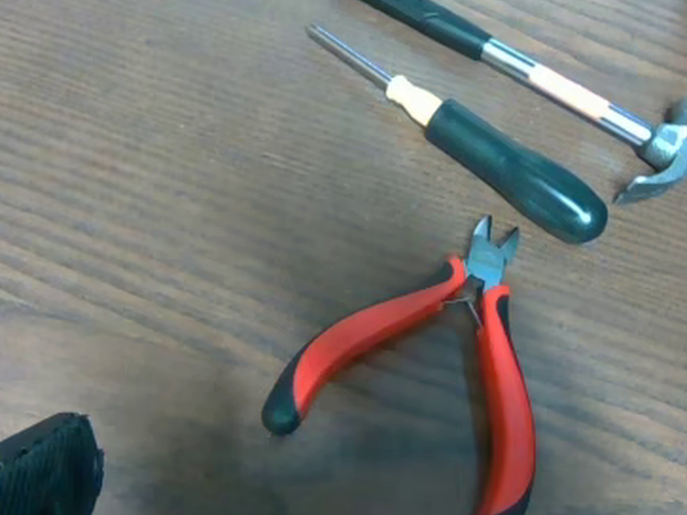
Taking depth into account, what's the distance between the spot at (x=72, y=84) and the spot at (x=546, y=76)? about 190 mm
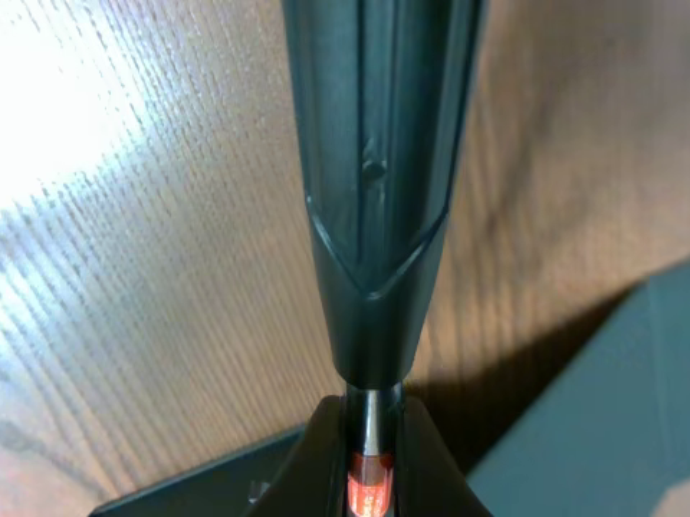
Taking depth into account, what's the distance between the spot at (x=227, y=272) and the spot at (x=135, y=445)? about 114 mm
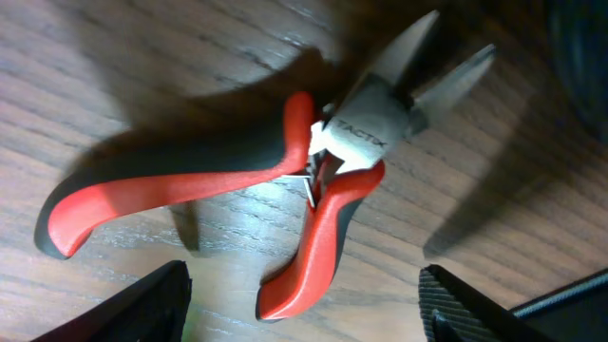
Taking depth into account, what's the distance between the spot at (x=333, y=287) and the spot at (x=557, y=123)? about 86 mm
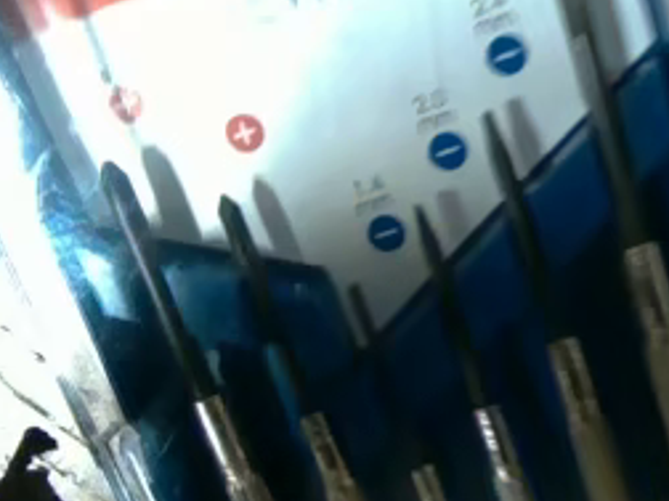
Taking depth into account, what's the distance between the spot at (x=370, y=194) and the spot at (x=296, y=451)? about 34 mm
